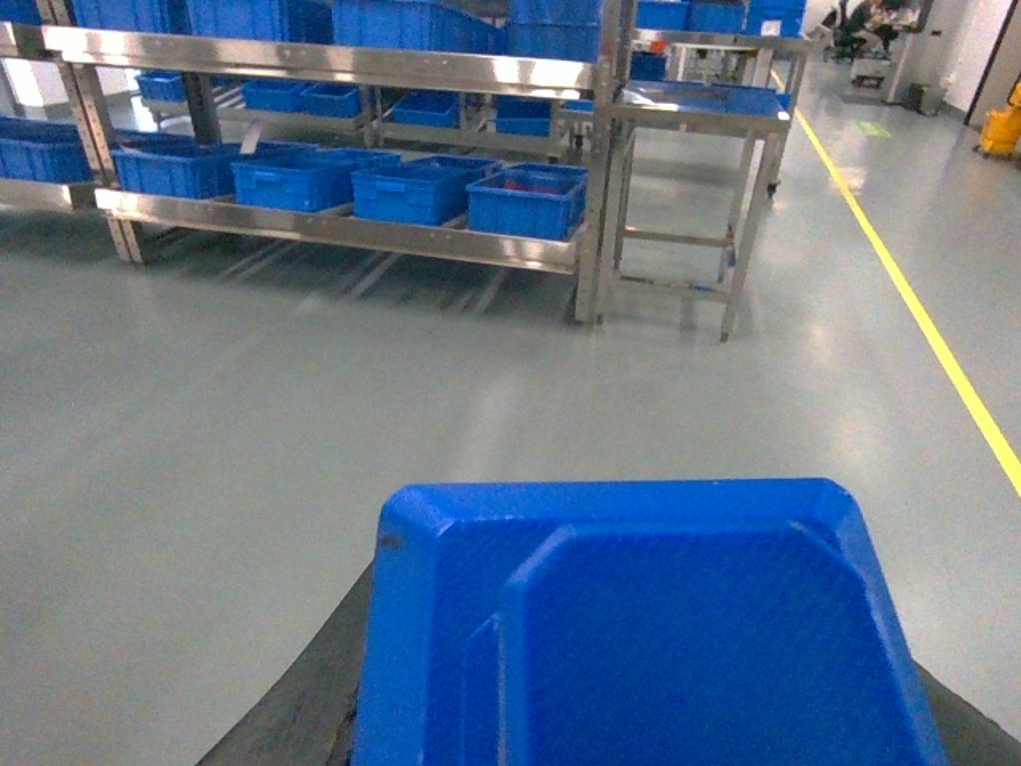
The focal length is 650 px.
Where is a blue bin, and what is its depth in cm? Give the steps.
Location: (519, 203)
Opposite edges: (470, 196), (576, 210)
Apparent span = sqrt((576 - 470)**2 + (210 - 196)**2) = 107 px
Physical span ~ 35.8 cm
Distance from the camera = focal length * physical span / apparent span = 650 * 35.8 / 107 = 217.5 cm
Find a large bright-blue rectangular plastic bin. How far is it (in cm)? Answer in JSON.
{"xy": [310, 182], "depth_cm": 226.2}
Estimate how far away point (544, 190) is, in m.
2.536
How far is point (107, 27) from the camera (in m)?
2.104
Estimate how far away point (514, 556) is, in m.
0.065
